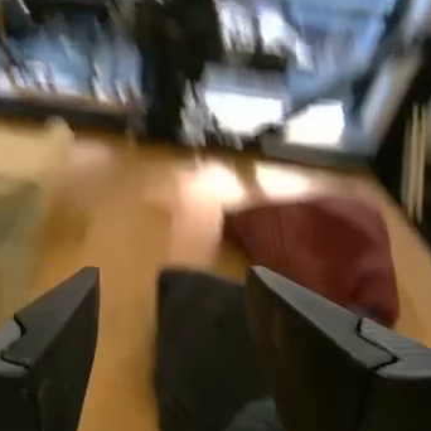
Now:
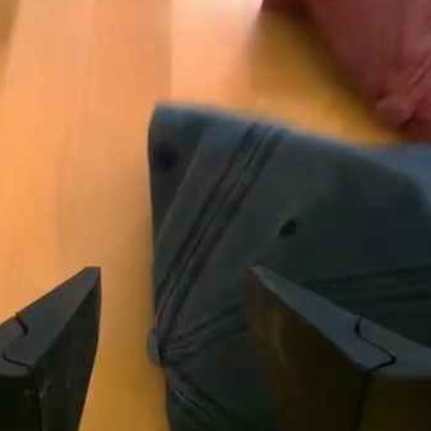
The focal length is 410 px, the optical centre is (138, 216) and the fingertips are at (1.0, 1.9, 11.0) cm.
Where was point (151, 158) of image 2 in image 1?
[158, 290]
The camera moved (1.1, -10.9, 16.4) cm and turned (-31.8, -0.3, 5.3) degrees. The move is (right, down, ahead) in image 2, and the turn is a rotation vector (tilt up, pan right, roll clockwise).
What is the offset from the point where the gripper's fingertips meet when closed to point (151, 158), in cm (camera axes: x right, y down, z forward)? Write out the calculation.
In image 1: (158, 290)
Lens distortion: small
Without the rotation = (158, 290) rotated by (31.8, 0.3, -5.3) degrees = (157, 52)
Shift in y = 52 − 158 = -106 px
Pixels from centre = 52 − 216 = -164 px
Depth = (focal length × move down − pixels from centre × move ahead) ÷ shift = (410 × (-10.9) − (-164) × 16.4) ÷ (-106) = (-4469 − (-2689.6)) ÷ (-106) = -1779.4 ÷ (-106) = 16.8 cm
Right of the camera = (x − centre x) × depth ÷ focal length = (151 − 138) × 16.8 ÷ 410 = 0.5 cm
Down from the camera = (y − centre y) × depth ÷ focal length = (158 − 216) × 16.8 ÷ 410 = -2.4 cm
Offset = (right, down, depth) − fingertips = (0.5, -2.4, 16.8) − (1.0, 1.9, 11.0) = (-0.5, -4.3, 5.8) cm
If I closed now, would that point be between the fingertips? no
